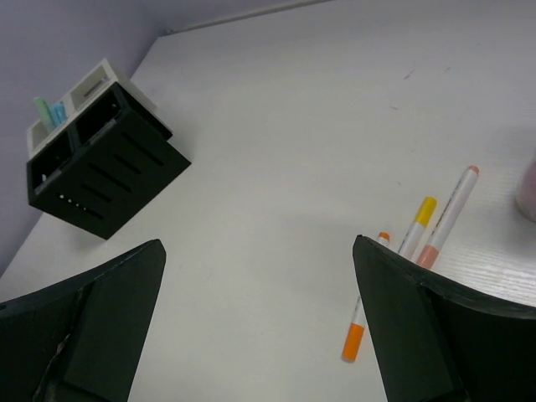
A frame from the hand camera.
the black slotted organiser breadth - 20.6 cm
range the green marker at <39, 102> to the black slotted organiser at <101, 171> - 20.5 cm
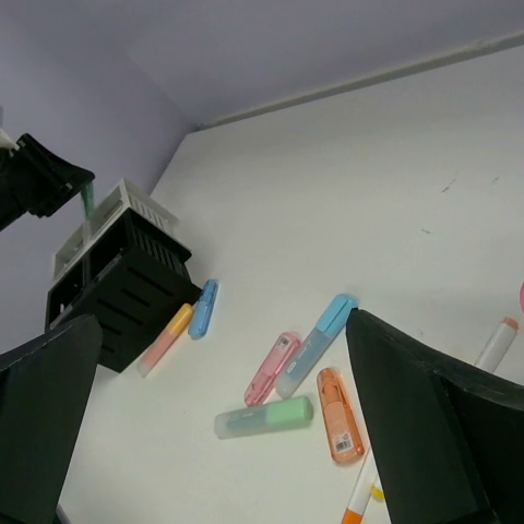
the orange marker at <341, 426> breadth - 2.3 cm
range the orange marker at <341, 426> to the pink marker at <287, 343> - 11.0 cm
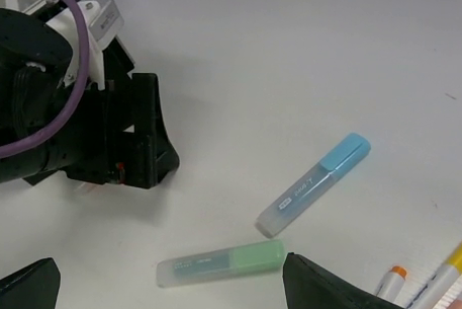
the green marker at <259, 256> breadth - 2.4 cm
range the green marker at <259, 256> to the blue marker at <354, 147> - 12.4 cm
